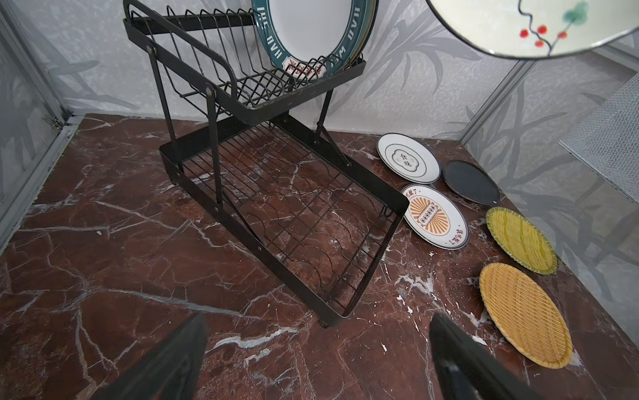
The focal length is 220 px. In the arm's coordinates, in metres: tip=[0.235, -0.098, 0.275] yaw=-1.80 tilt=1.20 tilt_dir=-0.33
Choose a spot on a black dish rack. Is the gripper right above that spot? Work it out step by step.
Black dish rack: pixel (373, 184)
Going straight down, the gripper lands at: (266, 382)
Gap right in the image ≈ 0.186 m
Gap up in the image ≈ 0.332 m
Image right, in the arm's axes = (cos(yaw), sin(yaw)) = (cos(-1.80), sin(-1.80)) = (-0.227, -0.974)
Image up, in the arm's axes = (-sin(yaw), cos(yaw)) = (0.974, -0.227)
Move = gap right × image right + gap up × image up = 0.186 × (-0.227, -0.974) + 0.332 × (0.974, -0.227) = (0.281, -0.257) m
Target = tip + move = (0.235, -0.098) + (0.281, -0.257) = (0.516, -0.355) m
Length of the move = √(0.281² + (-0.257)²) = 0.381 m
Lined up (within 0.02 m)? 0.381 ≥ 0.02, so no
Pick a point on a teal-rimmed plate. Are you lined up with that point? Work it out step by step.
Teal-rimmed plate: pixel (311, 35)
Going straight down, the gripper lands at: (266, 382)
Gap right in the image ≈ -0.008 m, after correcting for the viewing angle (in raw pixels, the point is right of the landing spot)
Gap up in the image ≈ 0.415 m
Image right, in the arm's axes = (cos(yaw), sin(yaw)) = (cos(-1.80), sin(-1.80)) = (-0.227, -0.974)
Image up, in the arm's axes = (-sin(yaw), cos(yaw)) = (0.974, -0.227)
Move = gap right × image right + gap up × image up = -0.008 × (-0.227, -0.974) + 0.415 × (0.974, -0.227) = (0.406, -0.086) m
Target = tip + move = (0.235, -0.098) + (0.406, -0.086) = (0.641, -0.184) m
Length of the move = √(0.406² + (-0.086)²) = 0.415 m
Lined up (within 0.02 m)? 0.415 ≥ 0.02, so no
